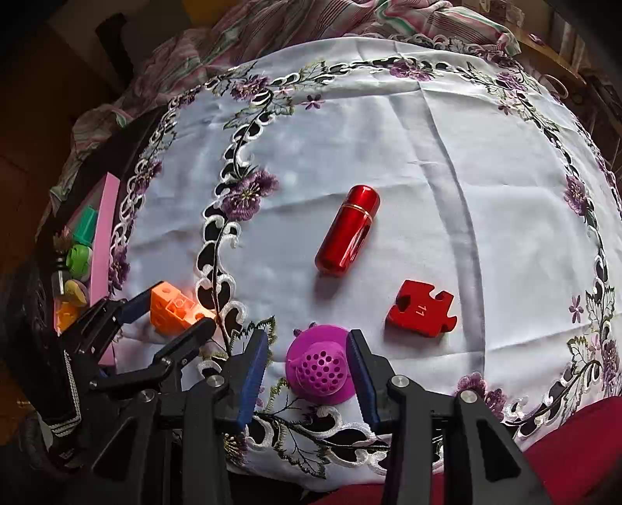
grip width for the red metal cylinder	2.6cm
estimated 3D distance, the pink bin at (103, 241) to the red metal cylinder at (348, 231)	31.1cm
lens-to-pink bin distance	23.4cm
